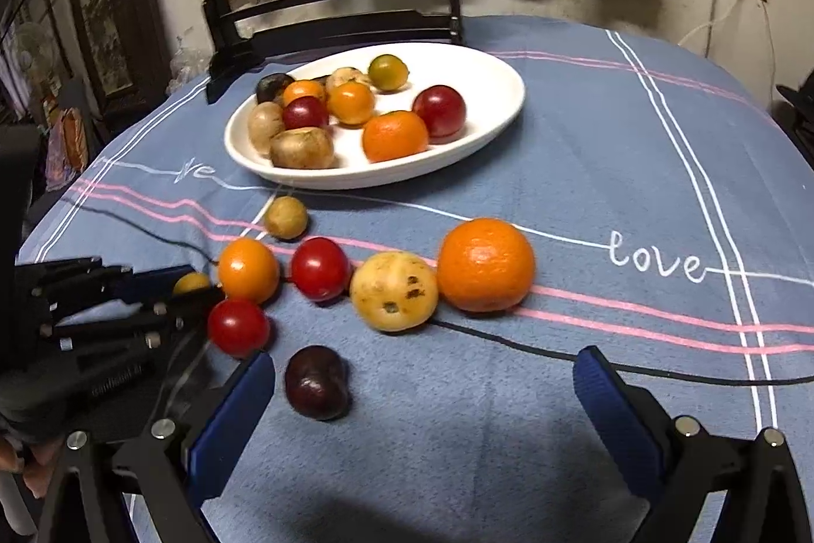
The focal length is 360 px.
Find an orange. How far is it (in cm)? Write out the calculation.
Position in the image: (484, 258)
Edges: (437, 265), (535, 265)
Span in pixels = 535 − 437 = 98 px
True span ≈ 4.3 cm
Depth = focal length × true span ÷ span in pixels = 360 × 4.3 ÷ 98 = 15.8 cm
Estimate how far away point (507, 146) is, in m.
0.256
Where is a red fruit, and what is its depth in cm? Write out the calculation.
Position in the image: (321, 269)
Edges: (299, 290), (341, 248)
Span in pixels = √((341 − 299)² + (290 − 248)²) = 59 px
True span ≈ 3.0 cm
Depth = focal length × true span ÷ span in pixels = 360 × 3.0 ÷ 59 = 18.3 cm
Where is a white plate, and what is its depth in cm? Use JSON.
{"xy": [490, 89], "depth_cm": 29.2}
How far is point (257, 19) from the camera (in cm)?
101.1
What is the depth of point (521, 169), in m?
0.237
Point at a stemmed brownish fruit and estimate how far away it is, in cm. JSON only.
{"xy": [314, 374], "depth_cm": 13.4}
